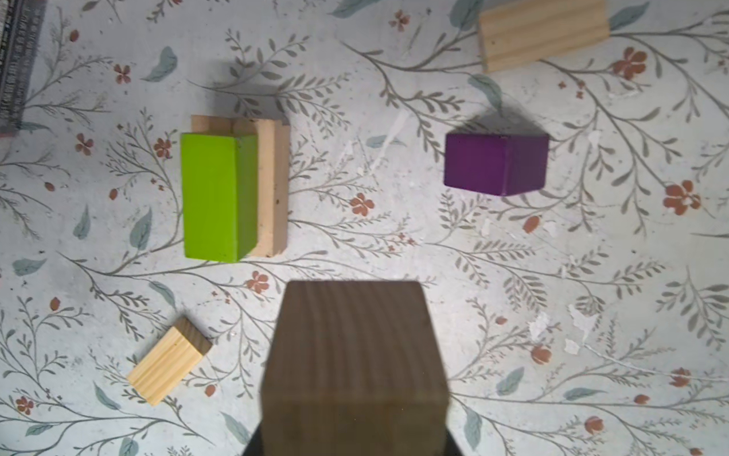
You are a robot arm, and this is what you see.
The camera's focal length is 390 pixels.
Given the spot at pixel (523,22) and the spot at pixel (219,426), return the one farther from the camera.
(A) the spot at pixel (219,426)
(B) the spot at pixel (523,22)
A

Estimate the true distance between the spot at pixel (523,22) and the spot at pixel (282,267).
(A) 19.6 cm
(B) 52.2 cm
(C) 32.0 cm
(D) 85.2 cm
A

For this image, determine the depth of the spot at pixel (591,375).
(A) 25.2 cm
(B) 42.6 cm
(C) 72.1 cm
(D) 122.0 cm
A

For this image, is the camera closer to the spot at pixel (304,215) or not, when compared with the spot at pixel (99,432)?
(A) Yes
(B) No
A

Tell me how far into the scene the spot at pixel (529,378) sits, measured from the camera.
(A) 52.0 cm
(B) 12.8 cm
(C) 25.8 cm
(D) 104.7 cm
C

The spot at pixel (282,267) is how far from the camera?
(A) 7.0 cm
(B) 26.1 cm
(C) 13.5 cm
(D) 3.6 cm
B

